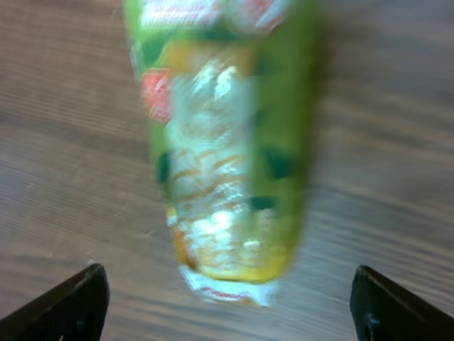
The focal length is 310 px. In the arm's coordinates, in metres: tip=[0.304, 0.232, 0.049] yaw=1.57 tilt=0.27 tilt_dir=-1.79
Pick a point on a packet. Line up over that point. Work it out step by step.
Packet: at (221, 51)
Going straight down, the gripper lands at: (241, 247)
Gap right in the image ≈ -0.006 m
Gap up in the image ≈ 0.066 m
Image right, in the arm's axes = (cos(yaw), sin(yaw)) = (cos(1.57), sin(1.57)) = (0.001, 1.000)
Image up, in the arm's axes = (-sin(yaw), cos(yaw)) = (-1.000, 0.001)
Move = gap right · image right + gap up · image up = -0.006 · (0.001, 1.000) + 0.066 · (-1.000, 0.001) = (-0.066, -0.006) m
Goal = tip + move = (0.304, 0.232) + (-0.066, -0.006) = (0.238, 0.226) m
Length of the move = √((-0.066)² + (-0.006)²) = 0.066 m
Already lined up (within 0.02 m)? 0.066 ≥ 0.02, so no
